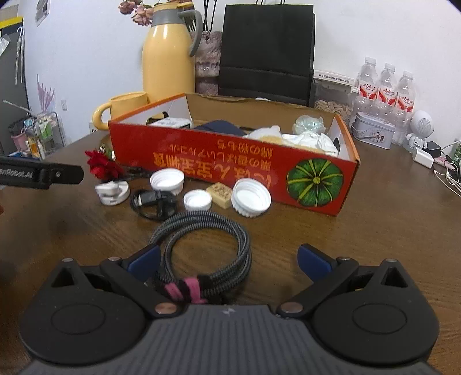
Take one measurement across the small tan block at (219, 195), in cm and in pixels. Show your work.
Real span ≈ 2.5 cm
Edges: (214, 204), (225, 185)
Span in pixels = √((225 - 214)² + (204 - 185)²) = 22 px
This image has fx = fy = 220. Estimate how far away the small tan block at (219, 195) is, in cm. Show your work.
Distance = focal length · real span / span in pixels = 220 · 2.5 / 22 = 25.0 cm
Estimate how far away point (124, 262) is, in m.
0.092
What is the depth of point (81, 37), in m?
0.779
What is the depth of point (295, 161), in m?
0.203
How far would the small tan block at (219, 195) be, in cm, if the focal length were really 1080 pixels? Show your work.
Distance = focal length · real span / span in pixels = 1080 · 2.5 / 22 = 122.7 cm
